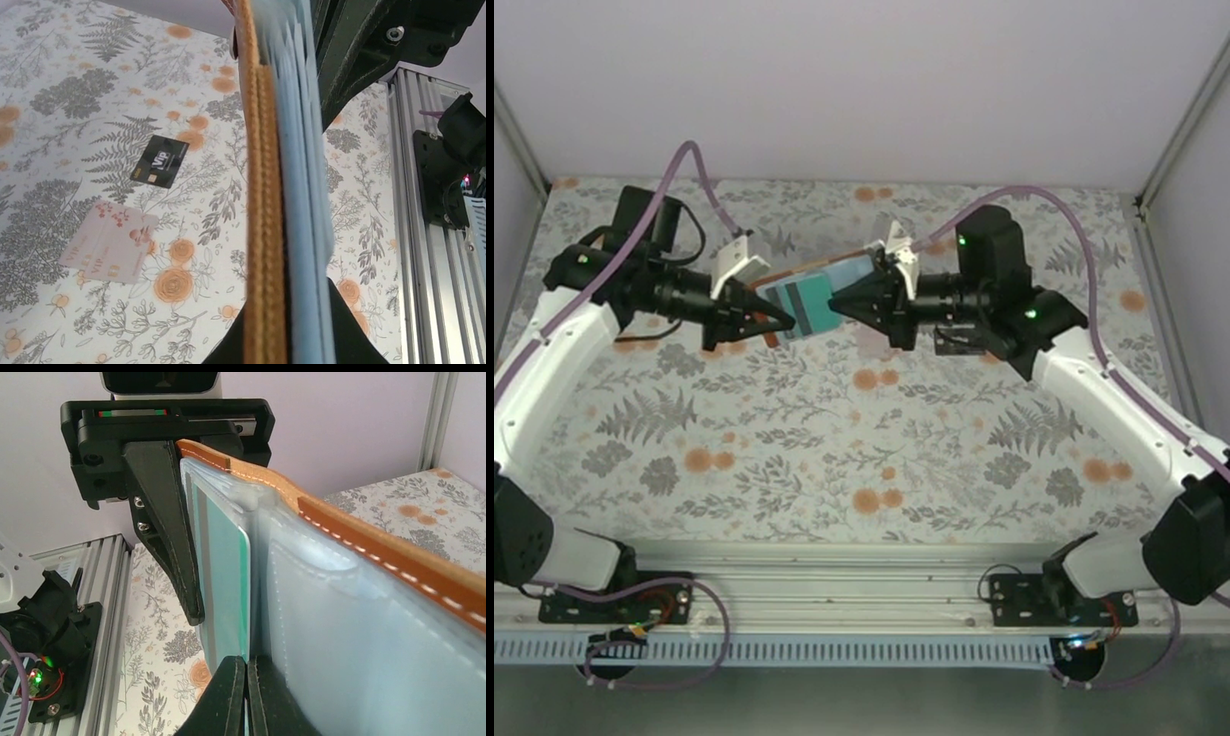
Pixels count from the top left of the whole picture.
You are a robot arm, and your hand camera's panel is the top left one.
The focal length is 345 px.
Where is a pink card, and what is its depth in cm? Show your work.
Pixel: (108, 242)
Opposite edges: (109, 280), (134, 210)
Span in the image = √((134 − 109)² + (280 − 210)²) = 74 px
True span ≈ 8.5 cm
Depth = focal length × true span / span in the image = 345 × 8.5 / 74 = 39.6 cm
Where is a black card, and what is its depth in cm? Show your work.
Pixel: (160, 162)
Opposite edges: (142, 153), (178, 170)
Span in the image = √((178 − 142)² + (170 − 153)²) = 40 px
True span ≈ 5.4 cm
Depth = focal length × true span / span in the image = 345 × 5.4 / 40 = 46.6 cm
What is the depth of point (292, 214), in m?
0.07
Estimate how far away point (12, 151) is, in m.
0.42
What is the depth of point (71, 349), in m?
0.31
